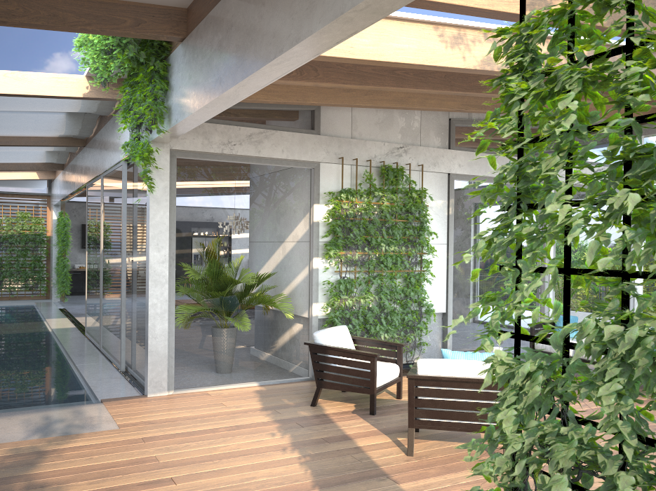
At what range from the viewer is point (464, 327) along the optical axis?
28.5 feet

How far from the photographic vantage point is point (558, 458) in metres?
1.79

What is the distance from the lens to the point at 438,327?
8.53 m

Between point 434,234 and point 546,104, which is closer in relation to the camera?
point 546,104

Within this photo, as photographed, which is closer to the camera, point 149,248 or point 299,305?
point 149,248

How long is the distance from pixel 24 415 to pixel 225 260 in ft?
8.26

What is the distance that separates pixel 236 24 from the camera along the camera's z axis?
13.9 feet

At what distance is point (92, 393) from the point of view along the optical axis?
7.01 m

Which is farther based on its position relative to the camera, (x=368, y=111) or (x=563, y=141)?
(x=368, y=111)

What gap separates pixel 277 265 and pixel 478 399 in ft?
10.8

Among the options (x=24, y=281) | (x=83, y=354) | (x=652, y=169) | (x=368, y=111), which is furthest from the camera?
(x=24, y=281)

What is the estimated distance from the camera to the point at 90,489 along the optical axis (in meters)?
4.08

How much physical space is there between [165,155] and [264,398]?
2.80 meters

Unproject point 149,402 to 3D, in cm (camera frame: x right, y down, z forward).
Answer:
(-182, 161, 636)

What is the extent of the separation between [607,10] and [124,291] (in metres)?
7.24

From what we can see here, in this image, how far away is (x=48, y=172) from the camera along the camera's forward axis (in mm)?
17250

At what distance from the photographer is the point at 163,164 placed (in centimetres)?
666

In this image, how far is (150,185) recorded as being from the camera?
6270 millimetres

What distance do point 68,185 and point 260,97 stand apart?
892 centimetres

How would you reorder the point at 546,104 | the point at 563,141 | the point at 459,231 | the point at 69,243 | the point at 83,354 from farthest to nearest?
1. the point at 69,243
2. the point at 83,354
3. the point at 459,231
4. the point at 546,104
5. the point at 563,141

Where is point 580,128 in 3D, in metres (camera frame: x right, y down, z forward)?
(0.73, -0.34, 1.81)

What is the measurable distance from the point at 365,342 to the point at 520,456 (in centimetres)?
483

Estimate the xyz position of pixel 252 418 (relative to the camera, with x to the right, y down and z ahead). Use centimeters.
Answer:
(-70, 162, 581)
